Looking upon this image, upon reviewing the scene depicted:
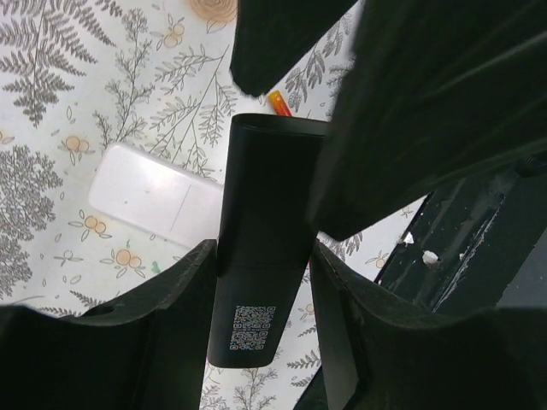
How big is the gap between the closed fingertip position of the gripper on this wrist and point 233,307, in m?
0.032

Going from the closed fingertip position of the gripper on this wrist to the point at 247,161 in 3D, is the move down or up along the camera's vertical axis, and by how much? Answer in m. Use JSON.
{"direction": "up", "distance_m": 0.033}

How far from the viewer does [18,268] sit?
0.255 metres

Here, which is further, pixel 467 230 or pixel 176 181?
pixel 467 230

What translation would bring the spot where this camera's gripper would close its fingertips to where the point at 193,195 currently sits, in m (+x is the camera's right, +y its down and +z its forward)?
(-0.053, -0.028, 0.098)

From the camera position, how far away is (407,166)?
6.5 cm

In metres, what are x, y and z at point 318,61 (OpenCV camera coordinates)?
(0.041, -0.115, 0.263)

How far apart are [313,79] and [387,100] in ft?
0.748

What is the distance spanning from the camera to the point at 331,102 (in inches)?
10.60

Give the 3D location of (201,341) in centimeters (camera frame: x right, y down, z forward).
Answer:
(-2.3, 4.7, 11.8)

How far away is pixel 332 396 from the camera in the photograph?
0.333 feet

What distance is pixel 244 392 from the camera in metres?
0.296

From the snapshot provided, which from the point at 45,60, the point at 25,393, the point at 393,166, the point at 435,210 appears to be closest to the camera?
the point at 25,393

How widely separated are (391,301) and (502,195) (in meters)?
0.286

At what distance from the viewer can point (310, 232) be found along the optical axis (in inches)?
5.15

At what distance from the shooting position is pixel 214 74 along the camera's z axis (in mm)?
254

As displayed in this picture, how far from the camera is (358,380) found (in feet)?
0.240

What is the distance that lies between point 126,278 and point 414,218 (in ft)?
0.821

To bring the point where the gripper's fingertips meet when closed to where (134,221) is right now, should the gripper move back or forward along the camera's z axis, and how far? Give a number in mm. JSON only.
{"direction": "forward", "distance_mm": 96}

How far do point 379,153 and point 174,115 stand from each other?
22.2cm

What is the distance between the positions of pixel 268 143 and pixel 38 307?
259 mm

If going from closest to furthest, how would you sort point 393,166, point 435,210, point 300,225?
point 393,166 < point 300,225 < point 435,210

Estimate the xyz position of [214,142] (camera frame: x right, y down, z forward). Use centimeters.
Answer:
(-4.0, -5.1, 26.1)

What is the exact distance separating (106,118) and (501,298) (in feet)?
1.257

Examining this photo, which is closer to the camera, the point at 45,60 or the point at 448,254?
the point at 45,60

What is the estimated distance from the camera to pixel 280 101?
256mm

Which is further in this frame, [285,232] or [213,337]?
[213,337]
